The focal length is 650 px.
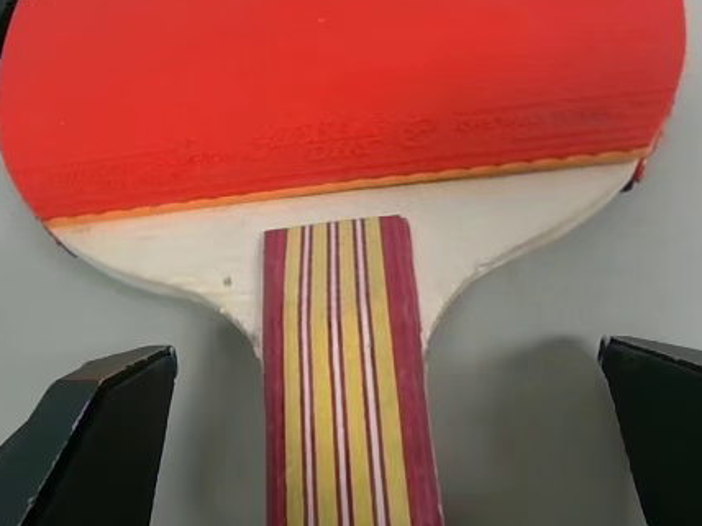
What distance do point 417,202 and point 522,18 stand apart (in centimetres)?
4.2

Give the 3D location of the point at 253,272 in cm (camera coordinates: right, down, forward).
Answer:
(-1.7, 0.2, 10.8)

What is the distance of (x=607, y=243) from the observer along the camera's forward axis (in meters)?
0.124

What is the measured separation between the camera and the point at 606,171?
112mm

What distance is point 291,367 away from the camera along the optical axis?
0.334 feet

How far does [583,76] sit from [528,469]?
0.067 meters

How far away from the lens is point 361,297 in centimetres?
10.7

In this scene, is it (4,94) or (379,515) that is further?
(4,94)

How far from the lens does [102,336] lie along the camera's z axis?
0.399 feet

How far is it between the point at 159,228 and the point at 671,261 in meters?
0.093

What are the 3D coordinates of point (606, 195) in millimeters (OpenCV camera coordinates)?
(42, -11, 110)

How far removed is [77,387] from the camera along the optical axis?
2.85 inches

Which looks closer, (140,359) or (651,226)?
(140,359)

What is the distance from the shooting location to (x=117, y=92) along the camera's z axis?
12.6cm

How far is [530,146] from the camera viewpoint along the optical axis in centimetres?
11.2

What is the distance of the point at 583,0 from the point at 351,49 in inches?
1.68

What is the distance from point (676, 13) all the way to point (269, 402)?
0.320 ft

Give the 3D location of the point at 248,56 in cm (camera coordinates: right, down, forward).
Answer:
(-2.0, -3.9, 12.4)

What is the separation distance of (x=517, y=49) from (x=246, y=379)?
3.02 inches

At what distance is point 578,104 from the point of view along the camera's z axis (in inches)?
4.51
